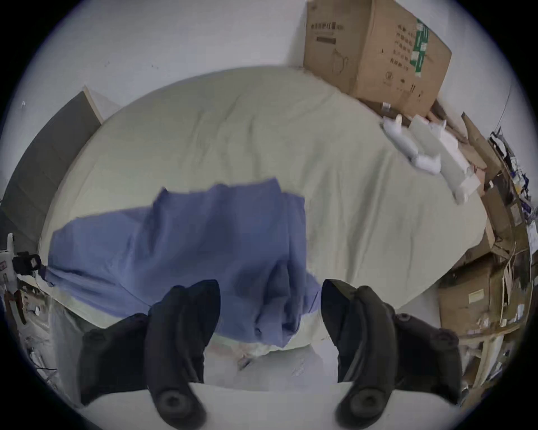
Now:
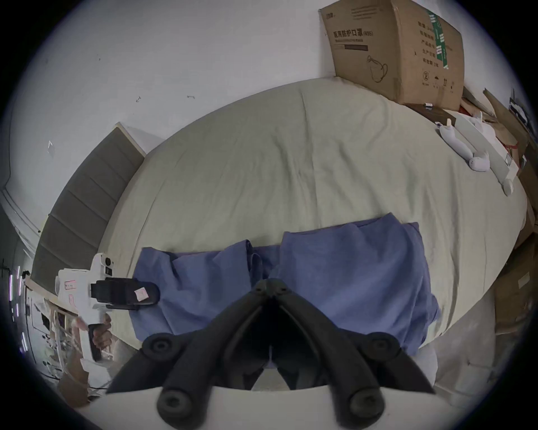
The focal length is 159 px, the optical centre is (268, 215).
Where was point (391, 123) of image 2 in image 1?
[325, 108]
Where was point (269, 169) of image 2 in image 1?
[180, 137]
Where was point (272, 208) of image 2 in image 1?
[165, 171]
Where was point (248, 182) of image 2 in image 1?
[159, 149]
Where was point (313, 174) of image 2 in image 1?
[212, 143]
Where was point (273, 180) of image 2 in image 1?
[177, 147]
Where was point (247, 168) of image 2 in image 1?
[164, 136]
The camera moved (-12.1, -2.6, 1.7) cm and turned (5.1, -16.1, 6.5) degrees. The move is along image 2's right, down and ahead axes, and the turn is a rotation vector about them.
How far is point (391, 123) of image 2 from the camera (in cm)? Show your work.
Match in image 1: (325, 108)
Lens distortion: too large to triangulate
Estimated depth ≈ 30.1 cm
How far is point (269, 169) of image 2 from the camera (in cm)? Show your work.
Match in image 1: (180, 137)
Lens distortion: too large to triangulate
Estimated depth ≈ 32.2 cm
